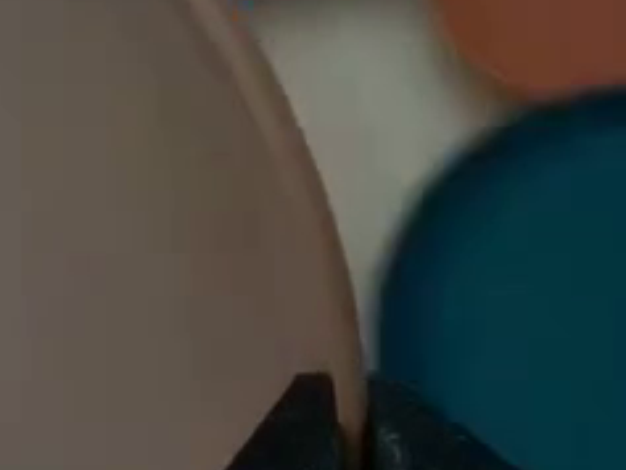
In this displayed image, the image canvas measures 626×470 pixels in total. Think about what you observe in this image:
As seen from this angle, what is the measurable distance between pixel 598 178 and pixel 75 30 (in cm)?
26.2

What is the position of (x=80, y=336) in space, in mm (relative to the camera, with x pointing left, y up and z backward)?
(37, -16, -135)

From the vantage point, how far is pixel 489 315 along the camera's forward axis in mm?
326

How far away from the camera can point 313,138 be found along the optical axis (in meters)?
0.450

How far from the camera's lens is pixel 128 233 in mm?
130

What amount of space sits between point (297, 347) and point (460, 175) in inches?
9.12

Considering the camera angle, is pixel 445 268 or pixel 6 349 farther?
pixel 445 268

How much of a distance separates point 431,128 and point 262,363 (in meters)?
0.333

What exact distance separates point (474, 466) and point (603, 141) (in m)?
0.292

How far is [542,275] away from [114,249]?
0.760 feet

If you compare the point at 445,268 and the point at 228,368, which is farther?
the point at 445,268

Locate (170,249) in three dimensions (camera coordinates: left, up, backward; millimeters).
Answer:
(21, -2, -127)

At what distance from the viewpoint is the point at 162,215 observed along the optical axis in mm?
127

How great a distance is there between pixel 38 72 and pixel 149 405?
0.054m

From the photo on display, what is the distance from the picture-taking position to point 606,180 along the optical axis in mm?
341

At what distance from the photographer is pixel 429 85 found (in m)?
0.454

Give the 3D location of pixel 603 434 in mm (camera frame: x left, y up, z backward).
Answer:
(-101, -70, -300)

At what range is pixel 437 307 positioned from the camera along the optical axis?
0.328 m

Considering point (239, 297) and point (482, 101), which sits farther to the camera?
point (482, 101)

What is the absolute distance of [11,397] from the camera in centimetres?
14.1

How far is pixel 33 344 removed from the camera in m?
0.139

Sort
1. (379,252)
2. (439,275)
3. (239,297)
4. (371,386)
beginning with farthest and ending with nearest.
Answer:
(379,252)
(439,275)
(239,297)
(371,386)

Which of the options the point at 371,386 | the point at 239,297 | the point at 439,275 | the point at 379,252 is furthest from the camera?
the point at 379,252
